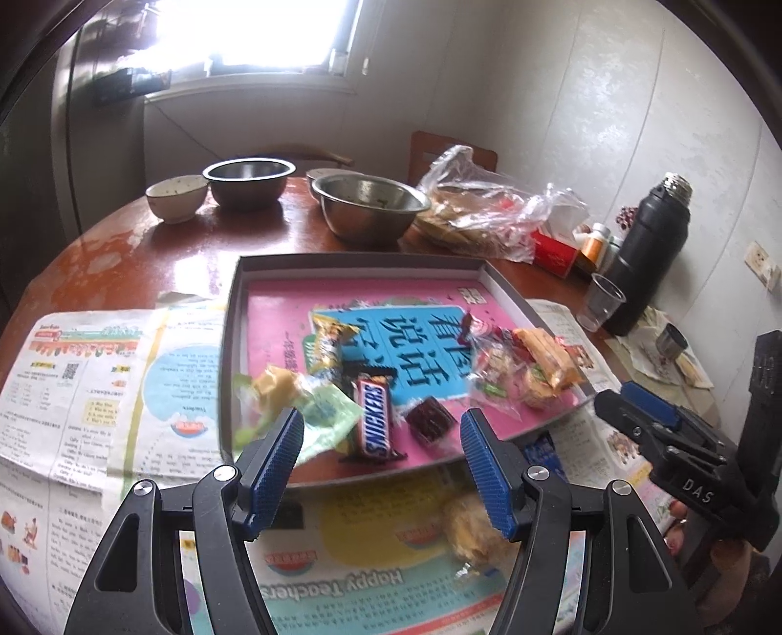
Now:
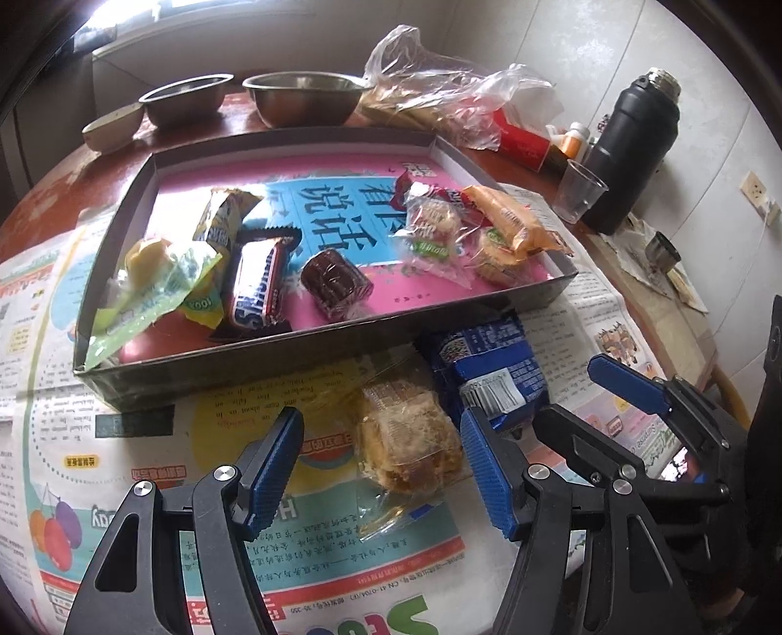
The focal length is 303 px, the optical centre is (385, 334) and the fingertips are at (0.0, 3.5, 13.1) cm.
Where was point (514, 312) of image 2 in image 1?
[548, 433]
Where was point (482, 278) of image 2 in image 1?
[526, 407]
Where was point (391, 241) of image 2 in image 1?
[460, 377]
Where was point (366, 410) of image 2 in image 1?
[458, 512]
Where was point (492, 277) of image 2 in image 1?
[534, 404]
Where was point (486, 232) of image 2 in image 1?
[531, 368]
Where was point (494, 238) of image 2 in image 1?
[537, 374]
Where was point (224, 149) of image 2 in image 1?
[305, 264]
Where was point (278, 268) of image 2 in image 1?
[388, 406]
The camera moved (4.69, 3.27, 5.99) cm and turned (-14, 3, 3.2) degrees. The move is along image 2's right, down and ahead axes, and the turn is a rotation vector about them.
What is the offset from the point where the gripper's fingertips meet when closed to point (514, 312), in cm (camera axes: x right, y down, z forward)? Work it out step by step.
Same point in image 1: (548, 433)
Lens distortion: too large to triangulate
Depth ≈ 17.4 cm
Right of the camera ≈ 8.0 cm
Down from the camera ≈ -1.3 cm
From the fingertips = (right, down, depth) - fingertips = (8.0, -1.3, 17.4) - (0.0, 3.5, 13.1) = (8.0, -4.8, 4.3) cm
Between the fingers? no
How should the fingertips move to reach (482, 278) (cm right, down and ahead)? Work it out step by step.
Same point in image 1: (526, 407)
Lens distortion: too large to triangulate
Depth ≈ 18.7 cm
Right of the camera ≈ 6.3 cm
Down from the camera ≈ -3.6 cm
From the fingertips = (right, down, depth) - fingertips = (6.3, -3.6, 18.7) - (0.0, 3.5, 13.1) = (6.3, -7.1, 5.6) cm
Between the fingers? no
